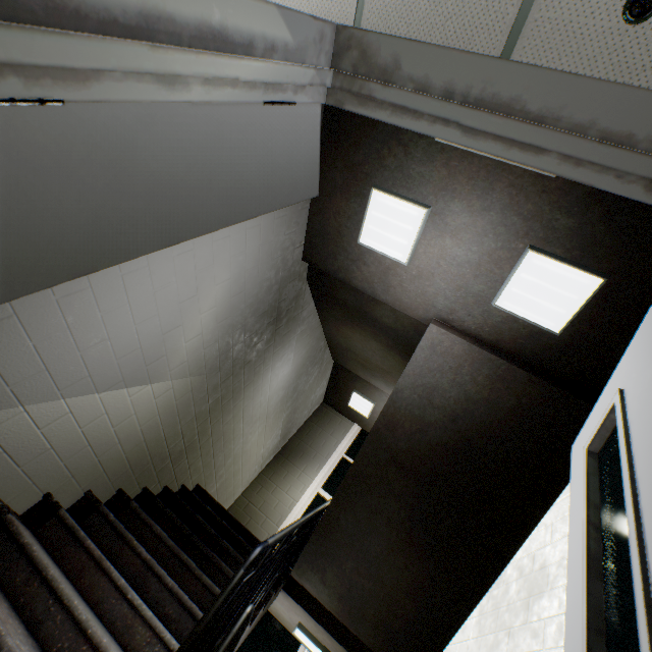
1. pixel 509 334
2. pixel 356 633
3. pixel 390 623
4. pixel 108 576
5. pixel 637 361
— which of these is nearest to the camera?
pixel 637 361

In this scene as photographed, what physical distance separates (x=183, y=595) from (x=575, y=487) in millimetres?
2379

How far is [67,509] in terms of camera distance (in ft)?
7.86

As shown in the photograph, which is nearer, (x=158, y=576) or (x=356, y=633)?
(x=158, y=576)

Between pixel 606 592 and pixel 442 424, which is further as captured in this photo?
pixel 442 424

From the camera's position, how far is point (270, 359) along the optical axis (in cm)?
408

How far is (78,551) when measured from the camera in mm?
1999

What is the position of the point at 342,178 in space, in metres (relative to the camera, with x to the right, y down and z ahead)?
(0.15, -1.27, 2.82)

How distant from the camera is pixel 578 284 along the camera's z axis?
2193 millimetres

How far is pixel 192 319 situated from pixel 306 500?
4.77 metres

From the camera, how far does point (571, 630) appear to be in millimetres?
911

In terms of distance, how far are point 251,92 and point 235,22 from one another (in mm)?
169

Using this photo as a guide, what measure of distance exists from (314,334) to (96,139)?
14.0ft

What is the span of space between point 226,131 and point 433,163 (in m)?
1.82

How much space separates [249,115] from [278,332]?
2.94 meters

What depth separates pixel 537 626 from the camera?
80.0 inches

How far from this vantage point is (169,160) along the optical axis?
92 centimetres

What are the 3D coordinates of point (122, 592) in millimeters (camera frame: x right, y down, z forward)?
(-1172, 1536, 1880)

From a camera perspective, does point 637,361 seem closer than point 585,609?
No

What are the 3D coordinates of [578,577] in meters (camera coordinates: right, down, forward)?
(0.75, 0.75, 0.97)

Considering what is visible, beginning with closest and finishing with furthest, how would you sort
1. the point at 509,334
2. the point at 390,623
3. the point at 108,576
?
the point at 108,576, the point at 509,334, the point at 390,623

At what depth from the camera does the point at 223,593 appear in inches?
52.6

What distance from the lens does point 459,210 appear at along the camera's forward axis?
2426mm
